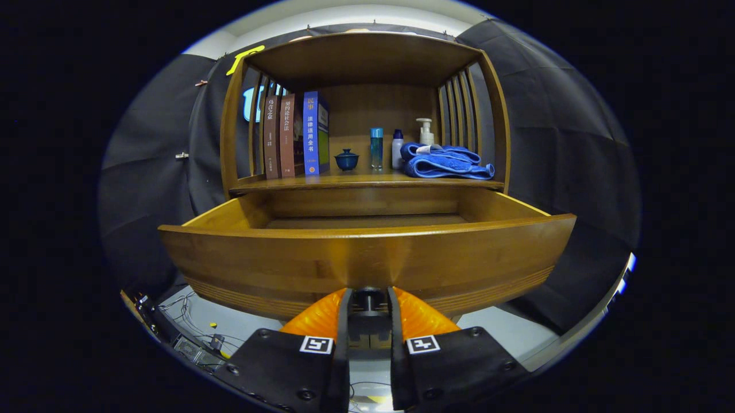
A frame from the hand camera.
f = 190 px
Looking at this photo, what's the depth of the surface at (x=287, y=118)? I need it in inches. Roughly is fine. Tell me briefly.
The depth of the surface at (x=287, y=118) is 15 in.
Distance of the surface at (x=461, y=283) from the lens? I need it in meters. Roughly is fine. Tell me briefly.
The surface at (x=461, y=283) appears at a camera distance of 0.15 m.
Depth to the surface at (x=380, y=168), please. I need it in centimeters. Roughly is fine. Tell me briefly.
The distance from the camera to the surface at (x=380, y=168) is 53 cm.
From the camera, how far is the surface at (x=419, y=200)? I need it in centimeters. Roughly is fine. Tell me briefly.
The estimated depth of the surface at (x=419, y=200) from the camera is 41 cm.
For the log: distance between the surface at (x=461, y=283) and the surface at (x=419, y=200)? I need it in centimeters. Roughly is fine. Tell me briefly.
A string stretched from the surface at (x=461, y=283) to the surface at (x=419, y=200) would measure 29 cm.
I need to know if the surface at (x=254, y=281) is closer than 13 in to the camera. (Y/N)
Y.
